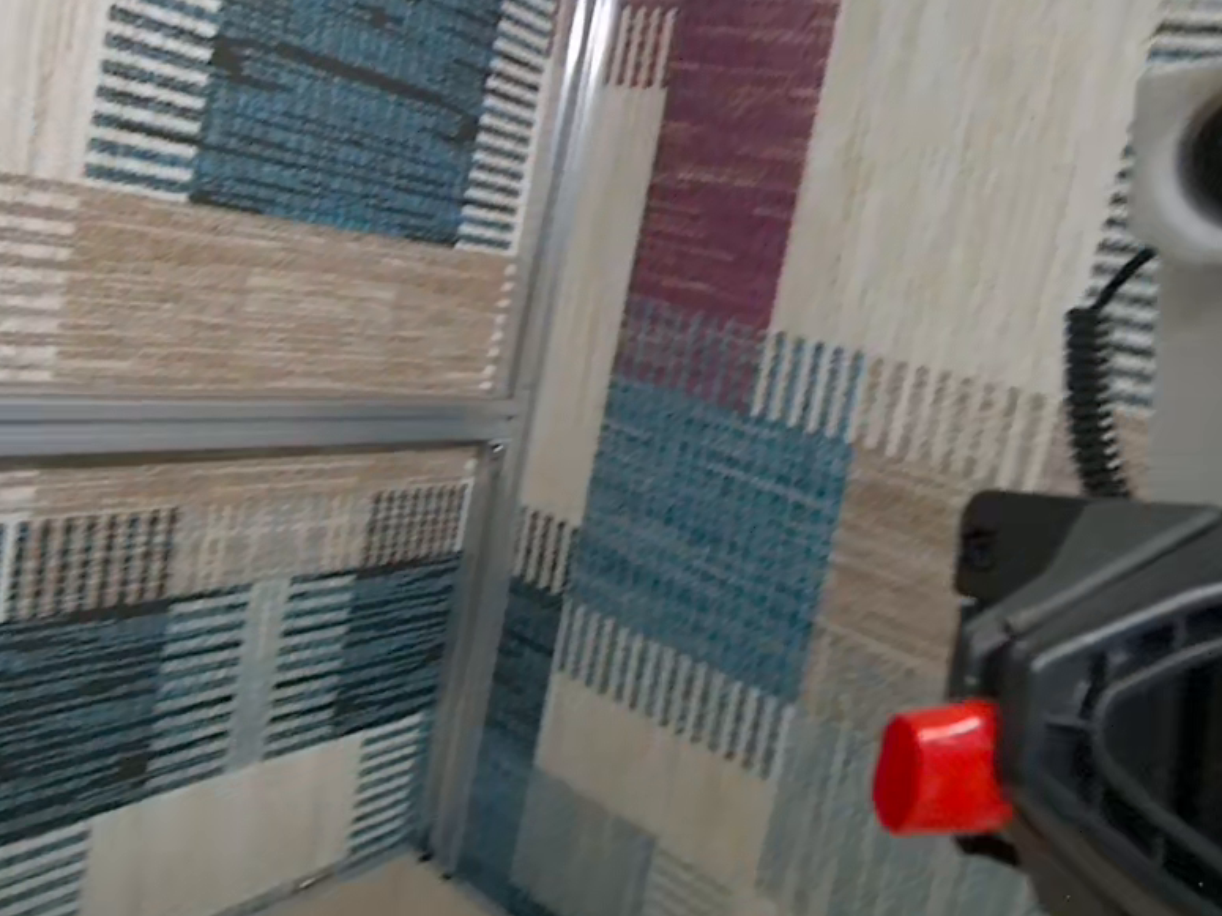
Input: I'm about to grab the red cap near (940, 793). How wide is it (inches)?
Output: Approximately 0.5 inches.
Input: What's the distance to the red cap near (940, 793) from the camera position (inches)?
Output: Its depth is about 4.7 inches.
